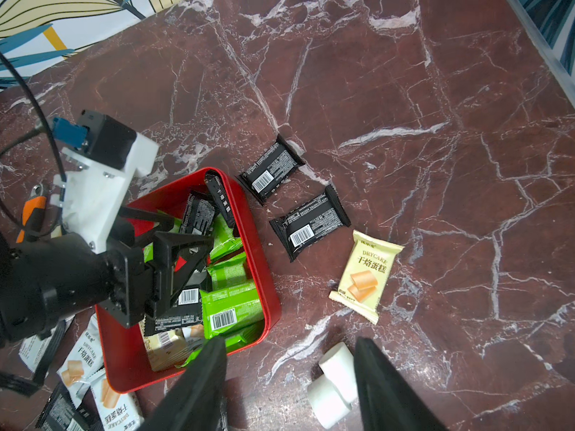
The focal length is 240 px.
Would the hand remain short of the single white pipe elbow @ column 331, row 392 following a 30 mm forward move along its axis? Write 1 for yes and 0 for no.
1
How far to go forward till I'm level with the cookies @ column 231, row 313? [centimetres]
roughly 12.7 cm
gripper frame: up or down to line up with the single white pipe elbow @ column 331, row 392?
down
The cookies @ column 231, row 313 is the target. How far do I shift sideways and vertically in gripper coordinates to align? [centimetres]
left 6.4 cm; down 12.3 cm
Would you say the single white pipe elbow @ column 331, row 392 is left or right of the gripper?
right
